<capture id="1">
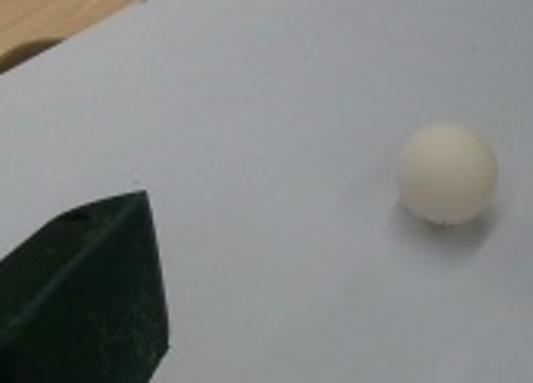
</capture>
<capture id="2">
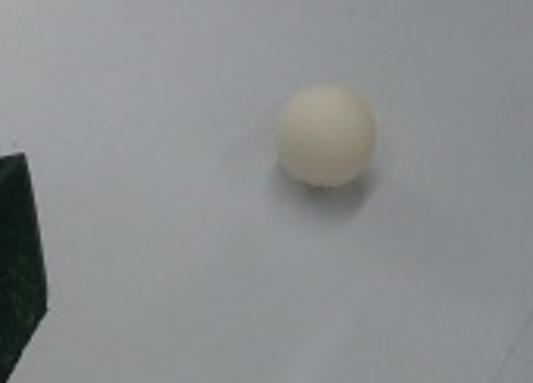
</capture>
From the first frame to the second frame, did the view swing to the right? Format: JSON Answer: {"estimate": "yes"}
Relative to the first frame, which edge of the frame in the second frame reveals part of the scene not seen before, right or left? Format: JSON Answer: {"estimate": "right"}
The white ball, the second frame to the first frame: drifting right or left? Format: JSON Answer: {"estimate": "right"}
